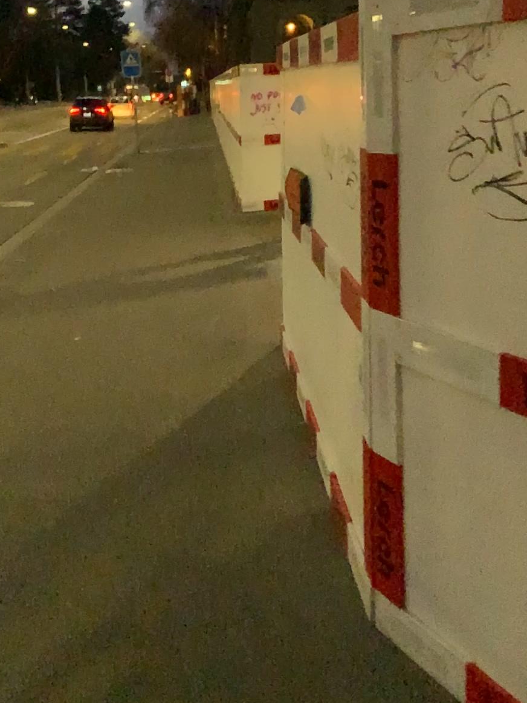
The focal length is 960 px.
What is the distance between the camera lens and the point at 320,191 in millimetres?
3995

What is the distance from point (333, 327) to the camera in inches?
160

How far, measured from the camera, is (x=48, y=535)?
13.5ft

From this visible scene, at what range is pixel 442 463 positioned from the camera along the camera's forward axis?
2940 millimetres

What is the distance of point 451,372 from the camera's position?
2.81m

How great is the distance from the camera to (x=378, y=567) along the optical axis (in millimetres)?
3284

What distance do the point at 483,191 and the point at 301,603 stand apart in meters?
1.74

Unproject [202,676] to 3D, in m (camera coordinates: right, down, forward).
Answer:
(-0.20, 1.03, 3.17)

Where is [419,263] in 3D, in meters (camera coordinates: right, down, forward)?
(0.47, -0.26, 2.87)

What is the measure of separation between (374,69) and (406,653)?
1.89 metres

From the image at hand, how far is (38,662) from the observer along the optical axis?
3.27m

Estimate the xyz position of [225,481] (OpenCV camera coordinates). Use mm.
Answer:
(-184, 614, 4646)

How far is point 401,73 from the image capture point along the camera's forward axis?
2805 mm

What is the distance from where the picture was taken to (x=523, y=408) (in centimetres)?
252
